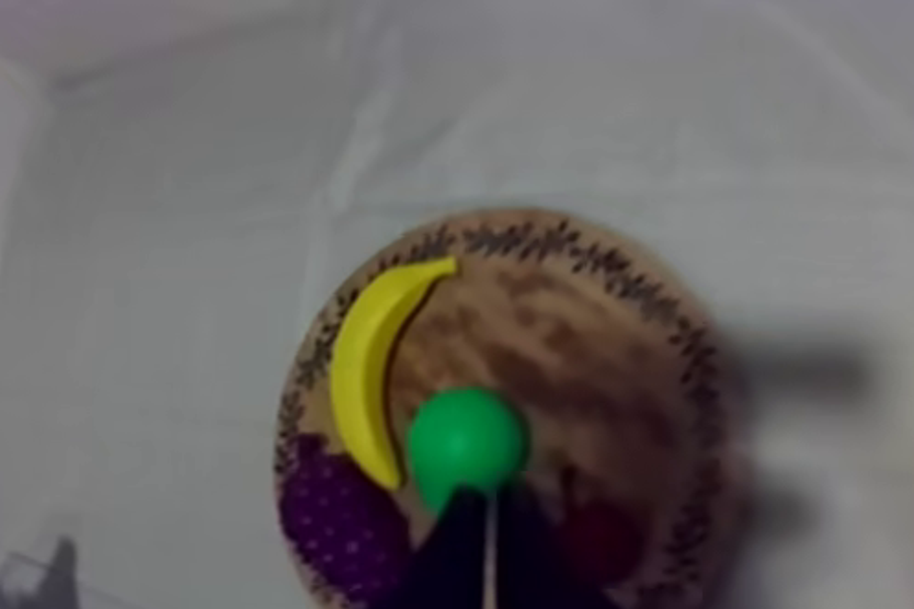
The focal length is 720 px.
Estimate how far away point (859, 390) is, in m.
0.357
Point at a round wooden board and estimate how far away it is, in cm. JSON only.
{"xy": [567, 324], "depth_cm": 42.1}
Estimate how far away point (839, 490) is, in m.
0.350
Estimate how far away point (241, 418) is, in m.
0.496
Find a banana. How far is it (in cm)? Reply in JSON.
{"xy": [390, 298], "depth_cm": 43.1}
